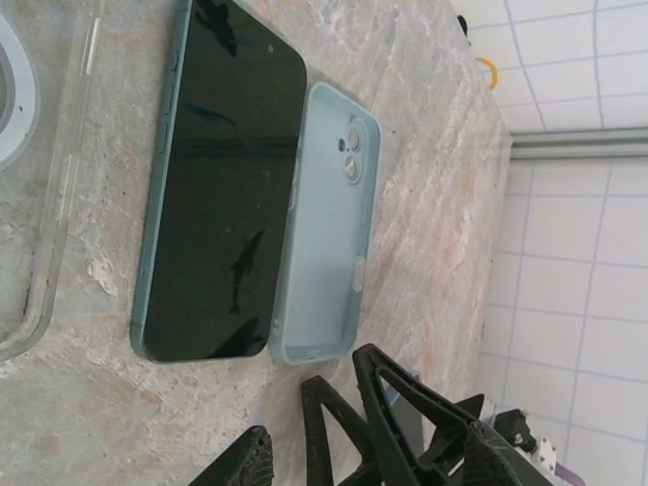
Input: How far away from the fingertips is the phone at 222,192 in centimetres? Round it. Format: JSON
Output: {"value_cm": 14}
